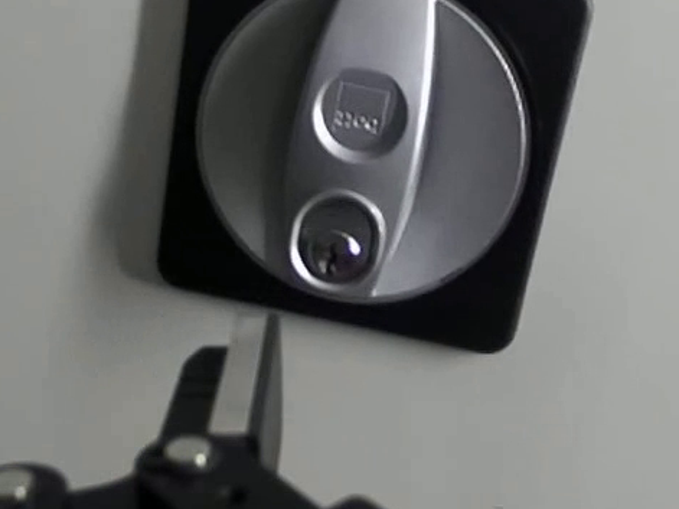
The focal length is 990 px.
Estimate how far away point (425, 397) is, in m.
0.254
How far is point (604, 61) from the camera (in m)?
0.230
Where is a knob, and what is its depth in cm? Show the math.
Pixel: (365, 129)
Opposite edges: (245, 20), (479, 254)
Span in the image = sqrt((479 - 245)**2 + (254 - 20)**2) = 331 px
Real span ~ 7.9 cm
Distance from the camera = focal length * real span / span in the image = 990 * 7.9 / 331 = 23.6 cm
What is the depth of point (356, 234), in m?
0.230
